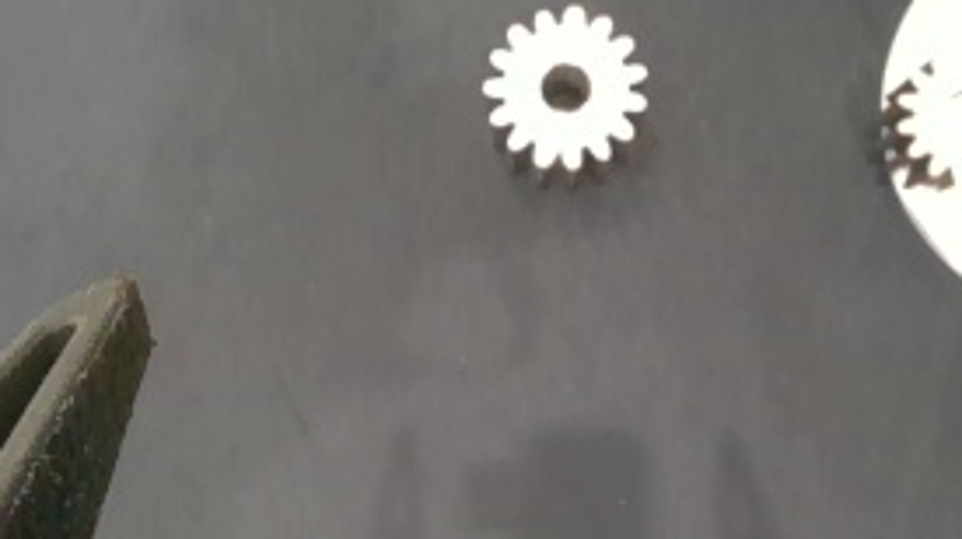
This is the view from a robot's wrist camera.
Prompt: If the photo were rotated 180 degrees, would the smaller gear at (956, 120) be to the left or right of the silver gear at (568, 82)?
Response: Left

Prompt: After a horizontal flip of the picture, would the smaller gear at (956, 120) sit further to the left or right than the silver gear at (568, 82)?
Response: Left

